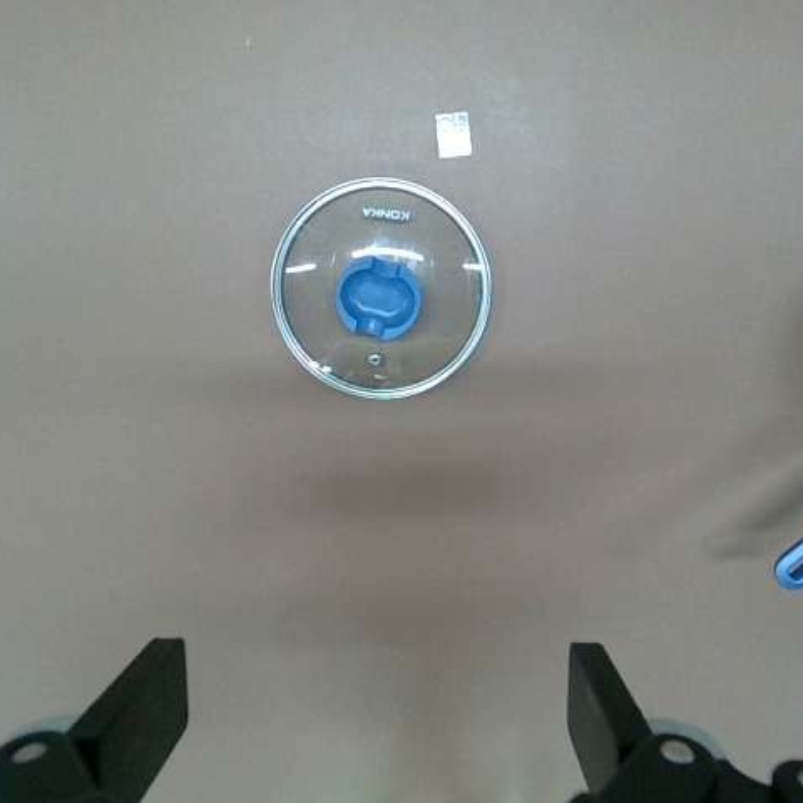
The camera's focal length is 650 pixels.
(1) gripper aperture needed for the blue knob located at [377, 291]?
Solution: The width of the blue knob located at [377, 291] is 6.2 centimeters.
